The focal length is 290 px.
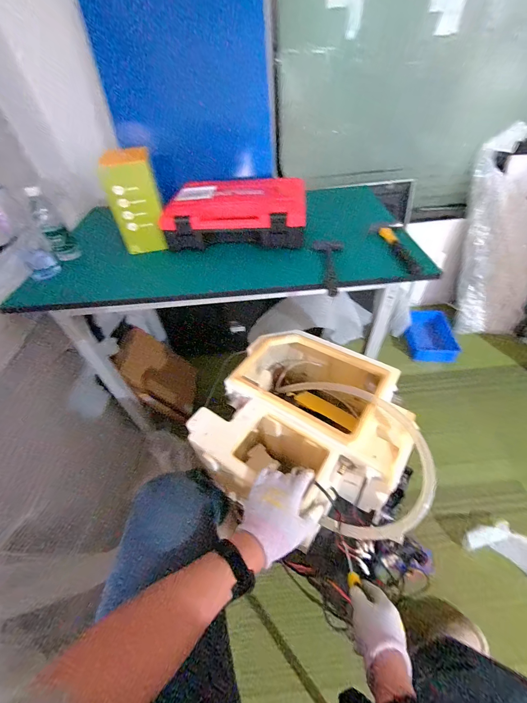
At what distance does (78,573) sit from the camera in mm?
657

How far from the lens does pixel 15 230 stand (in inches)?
27.43

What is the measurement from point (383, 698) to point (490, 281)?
69.82 inches

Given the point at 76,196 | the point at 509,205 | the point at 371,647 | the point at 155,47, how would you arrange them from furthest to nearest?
the point at 509,205, the point at 76,196, the point at 155,47, the point at 371,647

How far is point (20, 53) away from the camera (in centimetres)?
83.2

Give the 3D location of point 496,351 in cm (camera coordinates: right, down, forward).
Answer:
(126.9, -0.1, 157.6)

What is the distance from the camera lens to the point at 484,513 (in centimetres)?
94.0

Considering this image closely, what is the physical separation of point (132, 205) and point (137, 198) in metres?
0.02

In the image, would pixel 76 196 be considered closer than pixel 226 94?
No

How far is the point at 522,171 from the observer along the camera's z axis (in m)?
1.23

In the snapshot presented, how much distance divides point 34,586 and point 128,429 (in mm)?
466

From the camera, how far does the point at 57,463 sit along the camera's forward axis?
2.354 feet

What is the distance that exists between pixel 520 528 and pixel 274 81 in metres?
1.69

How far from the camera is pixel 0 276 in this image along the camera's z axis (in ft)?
2.22

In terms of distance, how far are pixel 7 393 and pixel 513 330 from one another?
2067 mm

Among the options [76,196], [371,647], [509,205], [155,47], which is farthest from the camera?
[509,205]

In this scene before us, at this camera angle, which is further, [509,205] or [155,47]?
[509,205]

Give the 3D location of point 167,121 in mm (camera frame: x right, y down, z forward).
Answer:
(-296, -706, 891)

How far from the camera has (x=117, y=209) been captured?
706 mm

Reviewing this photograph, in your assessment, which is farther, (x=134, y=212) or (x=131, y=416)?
(x=131, y=416)

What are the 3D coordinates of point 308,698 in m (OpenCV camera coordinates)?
(0.110, 0.853, 0.712)

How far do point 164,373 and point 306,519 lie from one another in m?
0.90

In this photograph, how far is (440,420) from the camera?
111.1 centimetres
